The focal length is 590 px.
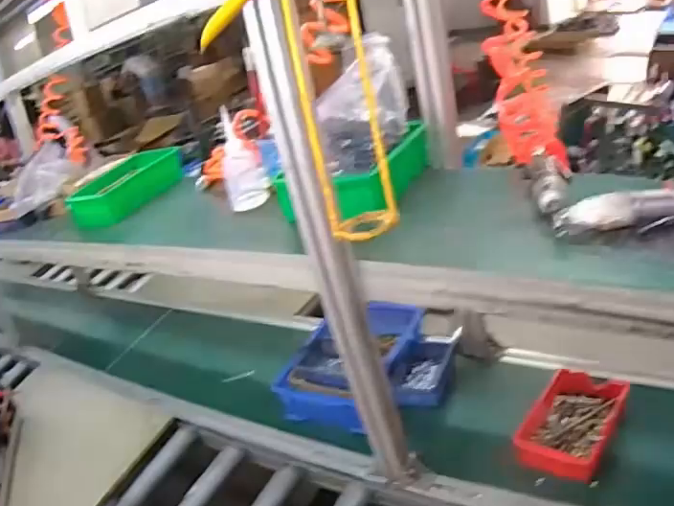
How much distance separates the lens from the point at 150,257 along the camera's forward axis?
1108 millimetres

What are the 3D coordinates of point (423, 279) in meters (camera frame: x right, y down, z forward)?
(0.104, 0.032, 0.702)

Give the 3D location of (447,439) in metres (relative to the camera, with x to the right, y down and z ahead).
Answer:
(0.194, 0.336, 1.009)

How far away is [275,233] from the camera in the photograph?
1041 mm

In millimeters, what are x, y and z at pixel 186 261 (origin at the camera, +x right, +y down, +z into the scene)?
(-279, 8, 1063)

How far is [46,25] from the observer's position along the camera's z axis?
5.300 feet

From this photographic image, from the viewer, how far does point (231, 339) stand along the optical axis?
1698mm

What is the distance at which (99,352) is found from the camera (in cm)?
163.7

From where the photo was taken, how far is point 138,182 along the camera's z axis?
4.165 feet

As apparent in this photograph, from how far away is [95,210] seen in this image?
125.1cm

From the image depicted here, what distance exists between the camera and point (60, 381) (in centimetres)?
147.5

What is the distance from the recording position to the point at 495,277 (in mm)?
662
